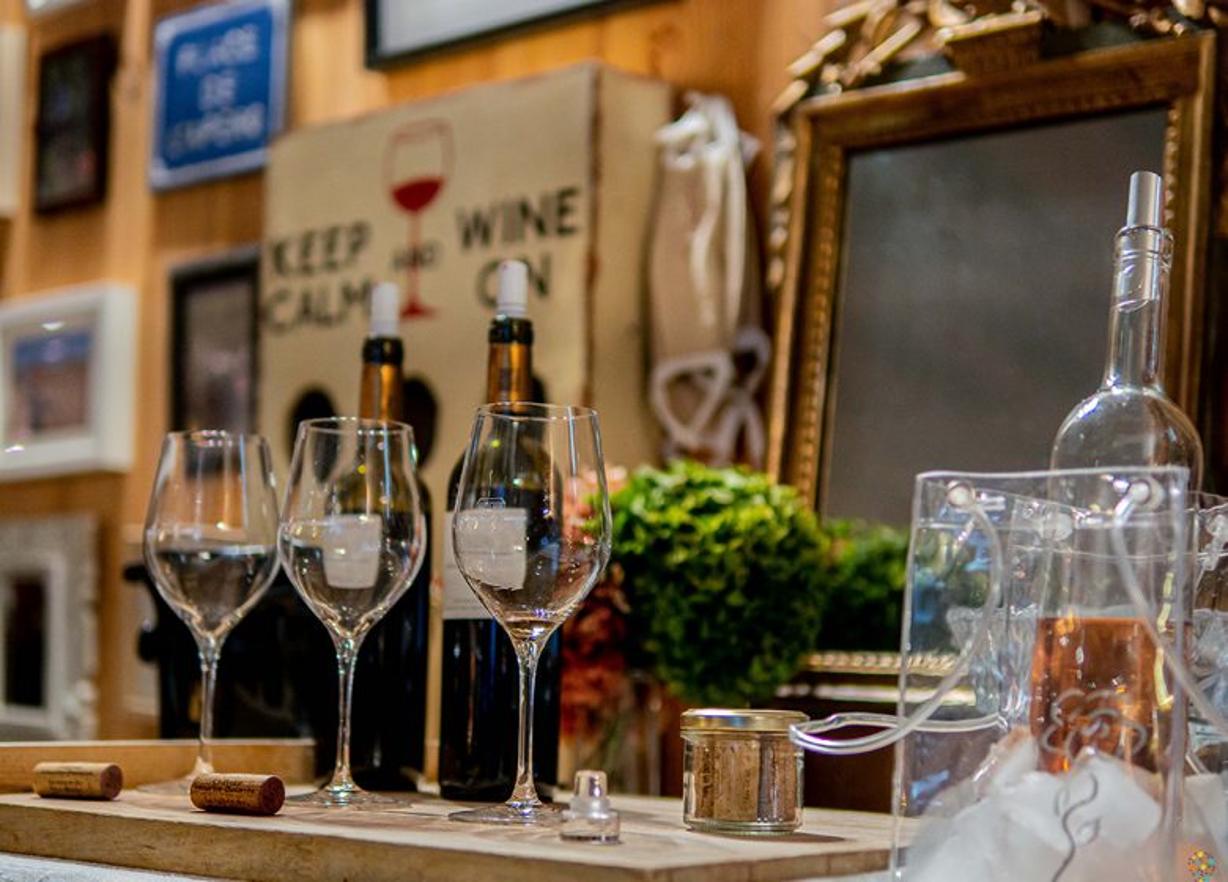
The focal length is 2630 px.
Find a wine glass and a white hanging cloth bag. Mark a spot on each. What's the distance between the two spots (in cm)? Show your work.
Wine glass: at (529, 545), depth ≈ 142.8 cm
White hanging cloth bag: at (706, 289), depth ≈ 231.4 cm
Gap across the image ≈ 22.9 cm
Depth gap = 231.4 - 142.8 = 88.6 cm
Distance = sqrt(gap across the image^2 + depth gap^2) = sqrt(22.9^2 + 88.6^2) = 91.5 cm
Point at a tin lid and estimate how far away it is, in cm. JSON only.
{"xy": [740, 720], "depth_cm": 146.5}
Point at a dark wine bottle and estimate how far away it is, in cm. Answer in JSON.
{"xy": [477, 630], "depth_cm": 162.7}
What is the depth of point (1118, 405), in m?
1.459
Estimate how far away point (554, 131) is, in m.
2.385
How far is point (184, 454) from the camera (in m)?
1.667
